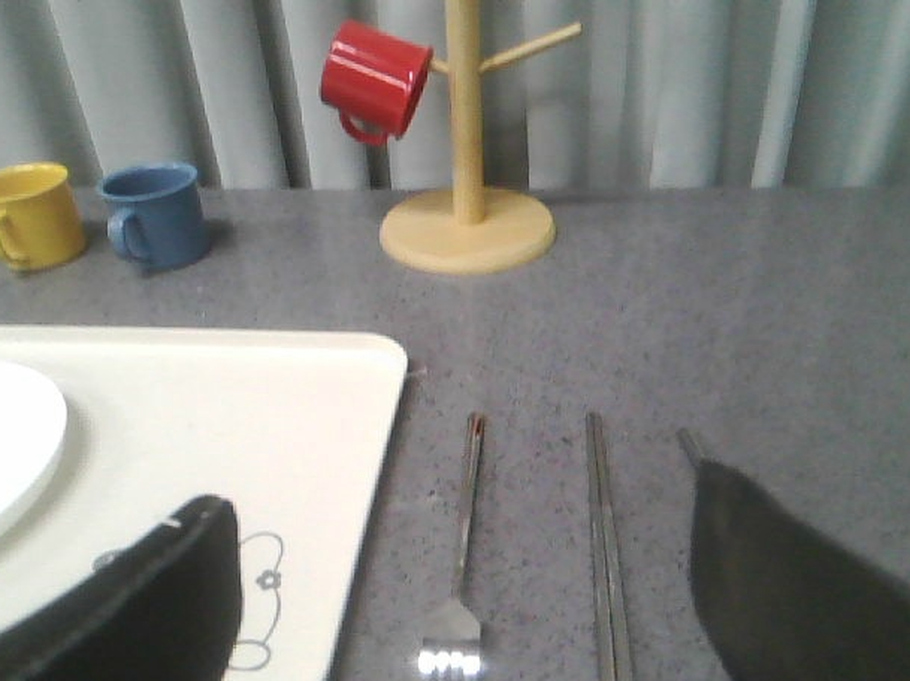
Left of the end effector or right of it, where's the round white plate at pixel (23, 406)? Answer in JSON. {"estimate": "left"}
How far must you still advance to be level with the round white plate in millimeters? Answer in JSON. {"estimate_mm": 295}
